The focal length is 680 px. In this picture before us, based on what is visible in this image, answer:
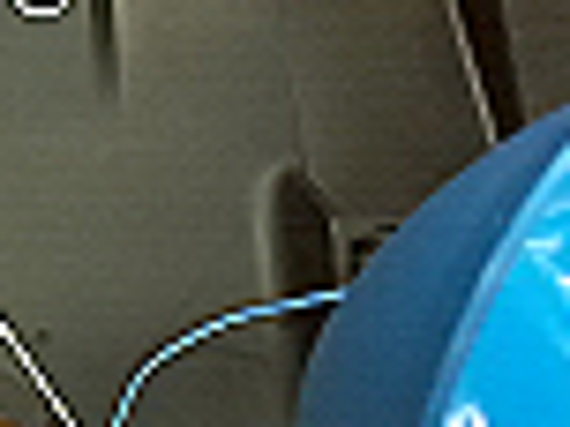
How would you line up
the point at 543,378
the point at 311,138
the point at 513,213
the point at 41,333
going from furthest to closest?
the point at 311,138 → the point at 41,333 → the point at 543,378 → the point at 513,213

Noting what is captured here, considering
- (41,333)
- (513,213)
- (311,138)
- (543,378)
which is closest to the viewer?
(513,213)

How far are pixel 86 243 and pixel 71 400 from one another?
96 mm

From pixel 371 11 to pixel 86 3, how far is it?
253mm

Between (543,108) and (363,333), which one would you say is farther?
(543,108)

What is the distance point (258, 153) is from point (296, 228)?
0.059 metres

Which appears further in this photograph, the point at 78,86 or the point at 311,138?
the point at 311,138

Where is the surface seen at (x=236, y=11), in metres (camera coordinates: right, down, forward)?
(-0.036, -0.147, 0.491)

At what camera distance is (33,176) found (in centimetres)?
41.2

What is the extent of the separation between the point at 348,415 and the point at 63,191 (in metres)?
0.335

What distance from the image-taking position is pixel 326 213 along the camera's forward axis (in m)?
0.443

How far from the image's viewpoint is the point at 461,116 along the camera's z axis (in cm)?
59.4

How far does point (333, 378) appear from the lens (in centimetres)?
13.2

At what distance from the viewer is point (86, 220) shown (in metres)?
0.417

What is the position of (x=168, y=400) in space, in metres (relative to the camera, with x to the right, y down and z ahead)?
(-0.071, 0.114, 0.410)

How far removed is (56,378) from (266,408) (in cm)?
13.2

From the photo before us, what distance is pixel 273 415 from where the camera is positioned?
43.3 centimetres

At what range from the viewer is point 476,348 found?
175 millimetres

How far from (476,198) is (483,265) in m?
0.019

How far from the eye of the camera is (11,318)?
389mm

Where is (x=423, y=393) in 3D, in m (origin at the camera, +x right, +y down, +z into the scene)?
(0.020, 0.027, 0.106)

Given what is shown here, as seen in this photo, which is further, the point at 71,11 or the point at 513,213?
the point at 71,11

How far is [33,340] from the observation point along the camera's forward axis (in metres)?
0.390
